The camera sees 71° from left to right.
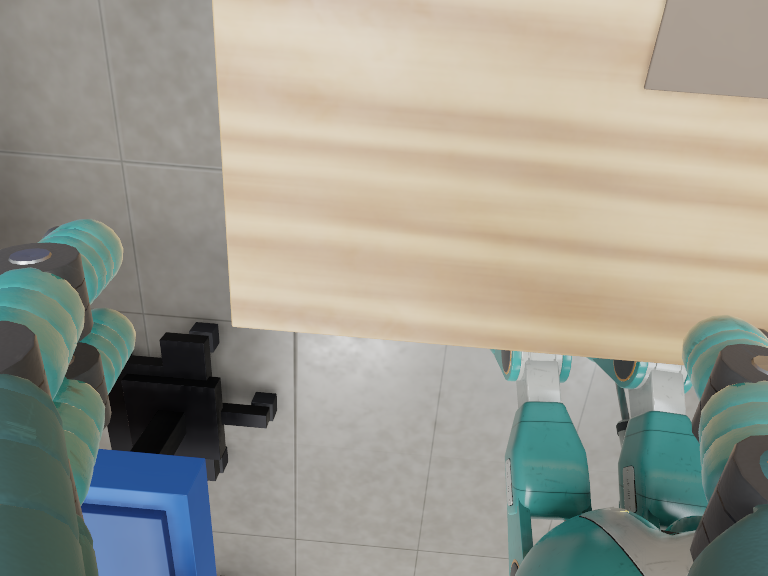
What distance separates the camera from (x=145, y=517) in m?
0.908

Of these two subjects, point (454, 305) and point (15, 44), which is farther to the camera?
point (15, 44)

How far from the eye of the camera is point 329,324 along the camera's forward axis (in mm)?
495

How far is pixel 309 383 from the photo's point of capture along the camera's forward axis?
1.477 meters

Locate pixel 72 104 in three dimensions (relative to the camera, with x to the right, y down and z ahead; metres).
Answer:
(-0.692, -0.408, 1.186)

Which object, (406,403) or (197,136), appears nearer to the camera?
(197,136)

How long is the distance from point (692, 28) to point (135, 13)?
3.606 feet

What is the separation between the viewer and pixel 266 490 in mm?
1658

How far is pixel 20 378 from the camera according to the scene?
0.068m

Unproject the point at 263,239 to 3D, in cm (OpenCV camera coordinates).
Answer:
(-10.4, -4.2, 46.3)

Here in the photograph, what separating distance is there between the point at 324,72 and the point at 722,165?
31.7 cm

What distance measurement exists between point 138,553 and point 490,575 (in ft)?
4.071

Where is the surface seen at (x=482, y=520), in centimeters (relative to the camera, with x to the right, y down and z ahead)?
(30.7, 72.6, 166.6)

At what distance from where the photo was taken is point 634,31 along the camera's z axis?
0.380 metres

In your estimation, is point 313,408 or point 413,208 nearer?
point 413,208

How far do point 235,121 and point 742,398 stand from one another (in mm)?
403

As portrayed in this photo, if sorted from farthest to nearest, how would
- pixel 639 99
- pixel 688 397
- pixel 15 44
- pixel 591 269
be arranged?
pixel 688 397
pixel 15 44
pixel 591 269
pixel 639 99

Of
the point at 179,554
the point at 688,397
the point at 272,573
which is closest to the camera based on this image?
the point at 179,554

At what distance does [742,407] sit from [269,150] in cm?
39.4

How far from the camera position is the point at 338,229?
1.494 ft

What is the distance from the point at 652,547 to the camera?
52.6cm

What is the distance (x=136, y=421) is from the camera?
1.411 meters

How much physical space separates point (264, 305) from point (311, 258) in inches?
2.61
